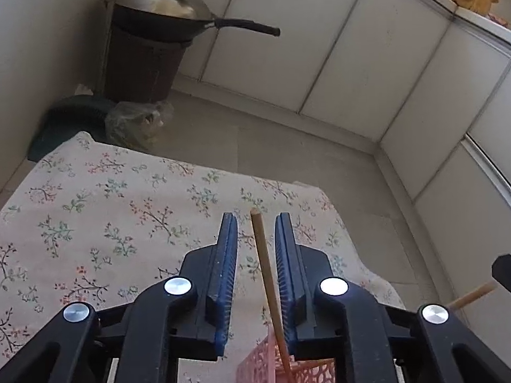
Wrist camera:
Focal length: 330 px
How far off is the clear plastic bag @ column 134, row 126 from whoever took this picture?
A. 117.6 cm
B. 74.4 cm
B. 74.4 cm
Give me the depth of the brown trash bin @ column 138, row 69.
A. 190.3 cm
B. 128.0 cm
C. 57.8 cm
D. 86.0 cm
D. 86.0 cm
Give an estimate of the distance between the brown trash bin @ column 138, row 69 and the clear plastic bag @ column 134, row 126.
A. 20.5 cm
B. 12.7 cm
A. 20.5 cm
